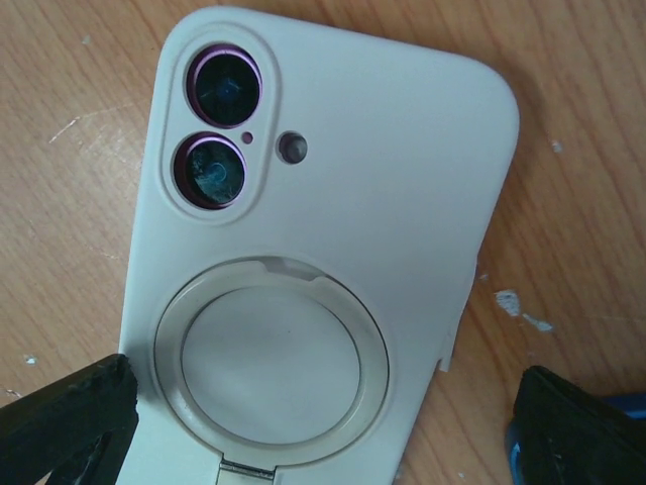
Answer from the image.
Straight-line distance, gripper fingertips to the cream phone case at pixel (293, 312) in cm? Round it.
Answer:
About 2 cm
